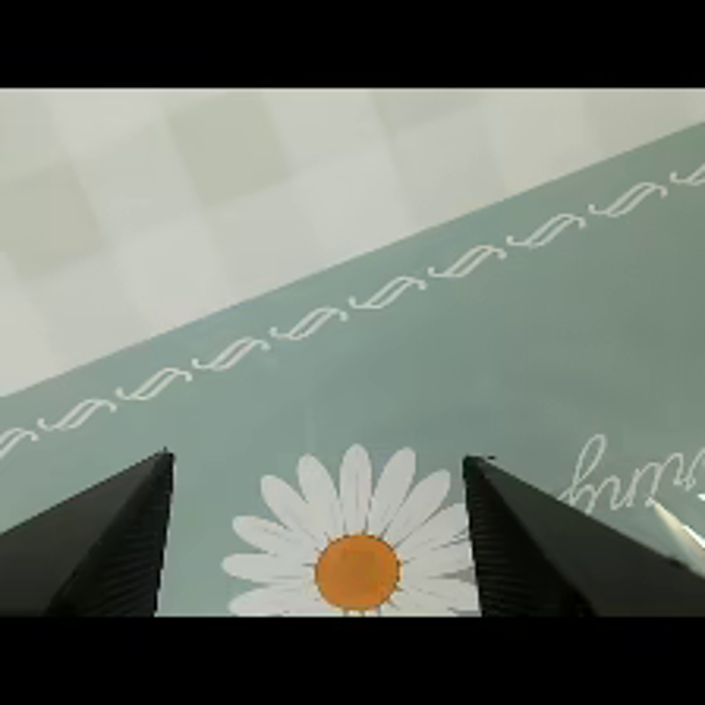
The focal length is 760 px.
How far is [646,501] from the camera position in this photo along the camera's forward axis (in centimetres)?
35.0

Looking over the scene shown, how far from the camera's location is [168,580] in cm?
33.9

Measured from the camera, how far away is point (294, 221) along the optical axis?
312 millimetres

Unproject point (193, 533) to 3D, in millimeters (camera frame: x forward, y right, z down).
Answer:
(335, -60, 75)

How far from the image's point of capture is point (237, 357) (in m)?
0.32

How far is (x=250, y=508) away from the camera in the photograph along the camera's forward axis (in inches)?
13.17

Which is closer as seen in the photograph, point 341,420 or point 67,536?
point 67,536

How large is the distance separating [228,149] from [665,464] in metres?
0.24

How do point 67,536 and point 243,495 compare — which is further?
point 243,495

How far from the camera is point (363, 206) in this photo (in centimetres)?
31.3

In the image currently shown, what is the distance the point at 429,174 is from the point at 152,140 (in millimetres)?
113

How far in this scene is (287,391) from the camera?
0.33m

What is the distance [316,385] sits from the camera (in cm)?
32.6

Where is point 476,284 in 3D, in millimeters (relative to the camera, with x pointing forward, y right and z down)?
(323, 63, -34)

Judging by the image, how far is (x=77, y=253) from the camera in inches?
12.12

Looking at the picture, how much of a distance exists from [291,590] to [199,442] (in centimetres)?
8.1

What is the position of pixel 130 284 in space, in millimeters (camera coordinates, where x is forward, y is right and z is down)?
(312, -82, -33)

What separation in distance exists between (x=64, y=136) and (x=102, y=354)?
8.8 cm

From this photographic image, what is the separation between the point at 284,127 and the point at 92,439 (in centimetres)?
15.4

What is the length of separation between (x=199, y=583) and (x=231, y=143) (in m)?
0.19
